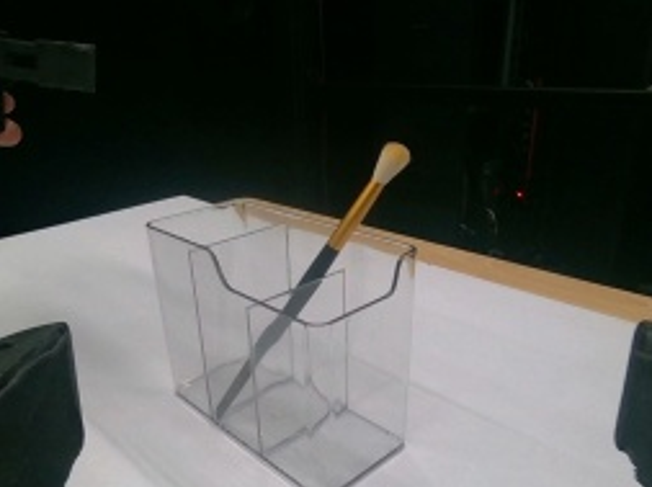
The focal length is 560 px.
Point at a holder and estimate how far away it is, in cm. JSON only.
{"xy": [318, 431], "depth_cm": 22.7}
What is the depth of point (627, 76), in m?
1.385
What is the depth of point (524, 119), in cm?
197.2
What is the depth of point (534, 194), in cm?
204.6
